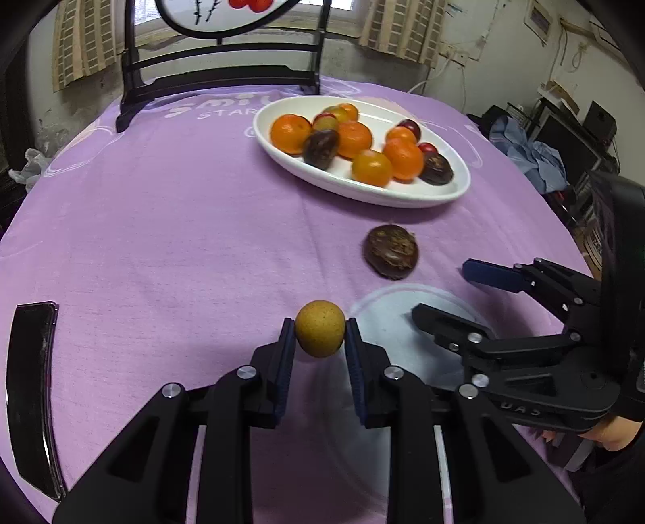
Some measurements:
In the actual world, the spot at pixel (x=282, y=435) is how far from the lilac printed cloth at pixel (x=161, y=242)? Use m. -> 0.153 meters
In the actual world, the spot at pixel (x=367, y=115) is how far from the spot at pixel (x=322, y=284)? Use m. -> 0.297 meters
In the actual world, the spot at pixel (x=380, y=231) is how far from the dark wooden chair at pixel (x=219, y=76)? Use m. -> 0.402 meters
In the actual world, the spot at pixel (x=354, y=452) is how far from the spot at pixel (x=152, y=252)? Use m. -> 0.184 meters
Say the depth of the lilac printed cloth at pixel (x=161, y=242). Use m. -> 0.157 meters
Estimate the distance between the camera and the spot at pixel (x=354, y=452). Use m. -> 0.103 meters
